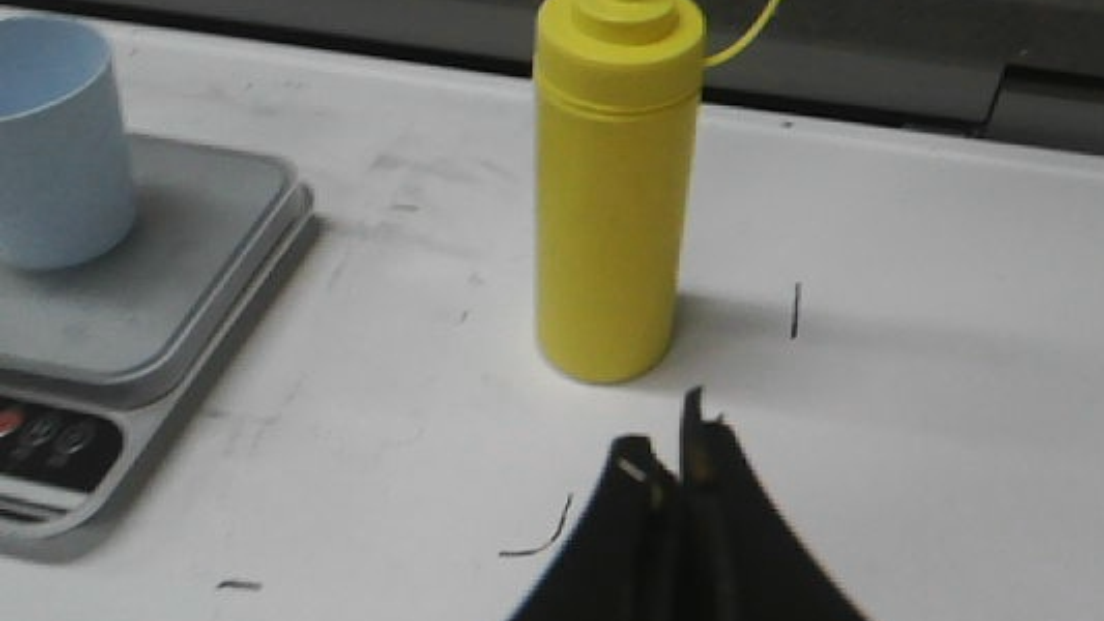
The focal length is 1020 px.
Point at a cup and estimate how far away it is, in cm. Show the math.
Location: (56, 141)
Edge pixels: (68, 21), (68, 268)
Apparent span = 268 − 21 = 247 px
True span ≈ 10.0 cm
Depth = focal length × true span / apparent span = 1020 × 10.0 / 247 = 41.3 cm
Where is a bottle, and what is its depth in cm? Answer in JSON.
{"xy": [607, 183], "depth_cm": 36.8}
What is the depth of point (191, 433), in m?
0.41
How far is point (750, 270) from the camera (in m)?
0.51
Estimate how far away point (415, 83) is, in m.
0.62
